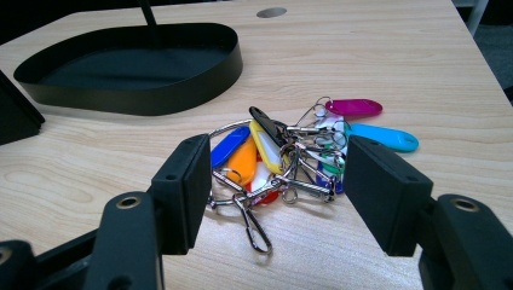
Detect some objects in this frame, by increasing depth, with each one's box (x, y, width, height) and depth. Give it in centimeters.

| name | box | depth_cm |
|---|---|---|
| black plastic object | [342, 135, 91, 121] | 9.1 |
| bunch of keychains | [209, 97, 210, 157] | 18.1 |
| black plastic object | [249, 106, 37, 41] | 18.6 |
| black plastic object | [0, 71, 45, 74] | 25.0 |
| black plastic object | [15, 23, 228, 93] | 32.3 |

